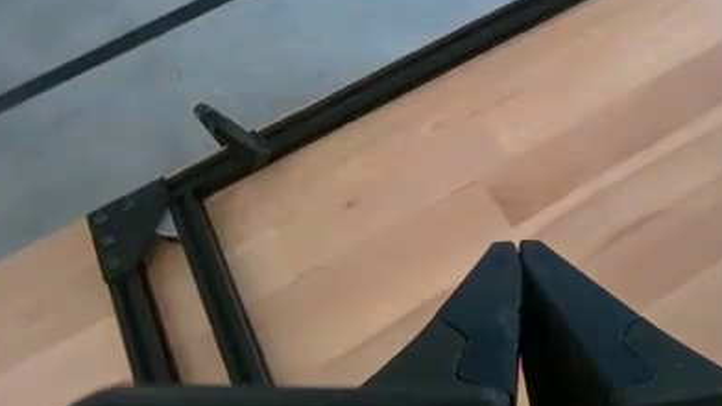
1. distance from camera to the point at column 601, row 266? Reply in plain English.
Relative to the camera, the point at column 601, row 266 sits at a depth of 39.1 centimetres.
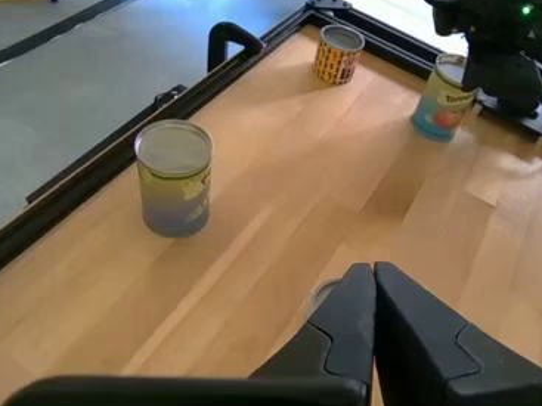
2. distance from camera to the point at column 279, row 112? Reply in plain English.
Relative to the camera, the point at column 279, row 112 sits at a depth of 64.1 centimetres.
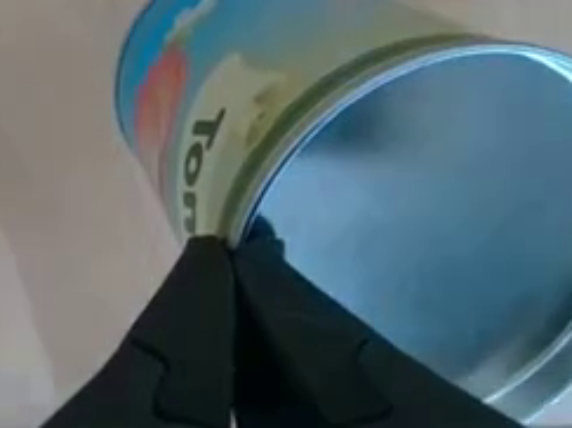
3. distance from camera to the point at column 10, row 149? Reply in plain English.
Relative to the camera, the point at column 10, row 149 sits at a depth of 23.7 centimetres.
